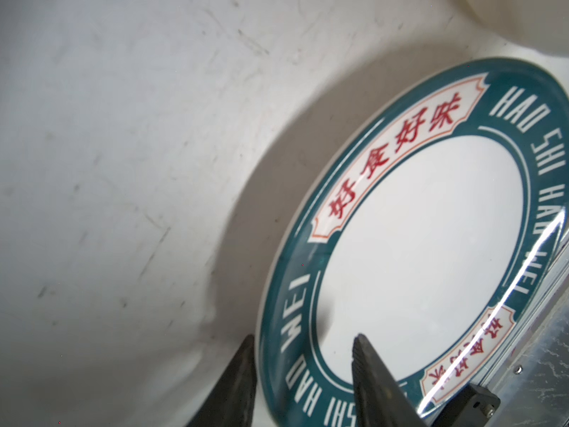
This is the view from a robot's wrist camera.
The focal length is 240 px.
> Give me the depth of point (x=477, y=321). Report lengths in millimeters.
~143 mm
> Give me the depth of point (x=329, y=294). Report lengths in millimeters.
~99 mm
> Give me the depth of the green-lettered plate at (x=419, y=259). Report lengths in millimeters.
~110 mm
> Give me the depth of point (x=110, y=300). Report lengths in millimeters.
~76 mm
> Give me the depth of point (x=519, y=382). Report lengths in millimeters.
~236 mm
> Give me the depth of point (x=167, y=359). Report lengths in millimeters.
~91 mm
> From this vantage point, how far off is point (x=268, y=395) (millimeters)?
~84 mm
